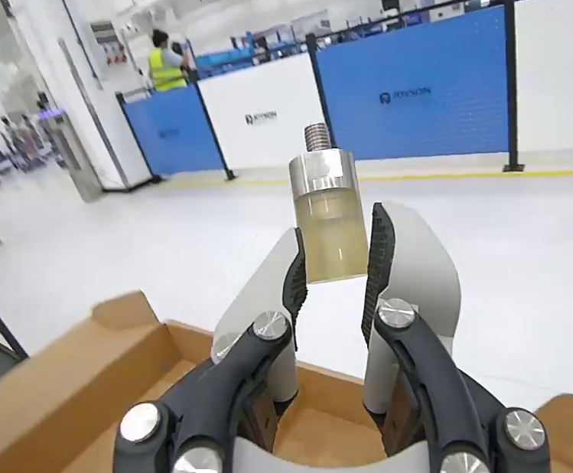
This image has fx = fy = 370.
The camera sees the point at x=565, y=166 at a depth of 2.2 m.
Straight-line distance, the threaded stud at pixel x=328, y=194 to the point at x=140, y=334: 0.5 m.
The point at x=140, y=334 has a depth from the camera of 0.5 m.
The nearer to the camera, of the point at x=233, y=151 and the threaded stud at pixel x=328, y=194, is the threaded stud at pixel x=328, y=194.
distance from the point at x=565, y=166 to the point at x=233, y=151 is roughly 3.0 m
